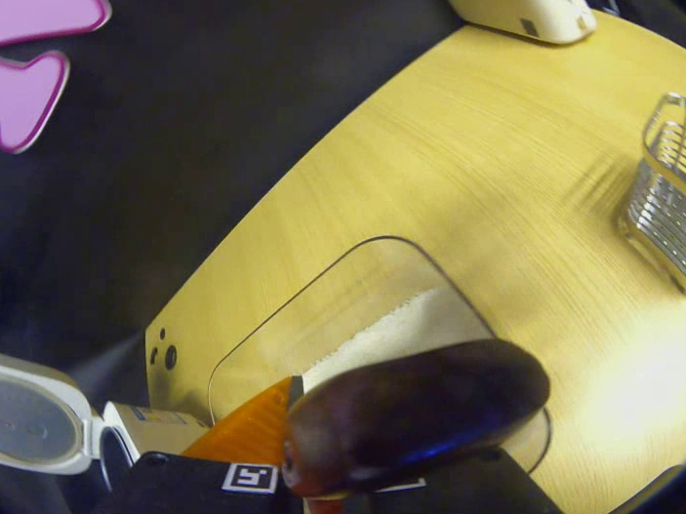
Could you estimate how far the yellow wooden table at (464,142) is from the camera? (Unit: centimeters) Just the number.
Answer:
29.1
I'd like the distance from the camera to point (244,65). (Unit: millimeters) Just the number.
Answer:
263
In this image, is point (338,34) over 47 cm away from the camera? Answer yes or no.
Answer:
no
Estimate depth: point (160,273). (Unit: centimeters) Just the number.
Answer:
45.8
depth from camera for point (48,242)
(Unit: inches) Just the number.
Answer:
10.3
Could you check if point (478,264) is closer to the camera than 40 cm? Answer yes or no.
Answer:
yes
